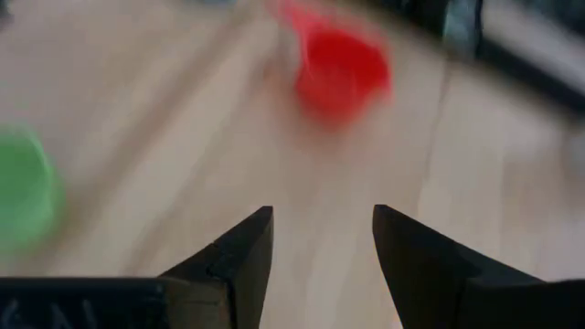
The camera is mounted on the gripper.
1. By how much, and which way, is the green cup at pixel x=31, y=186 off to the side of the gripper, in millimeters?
Left by 190mm.
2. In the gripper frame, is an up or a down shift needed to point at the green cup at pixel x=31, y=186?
Down.
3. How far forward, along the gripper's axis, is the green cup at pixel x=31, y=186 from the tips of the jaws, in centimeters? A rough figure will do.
About 9cm.
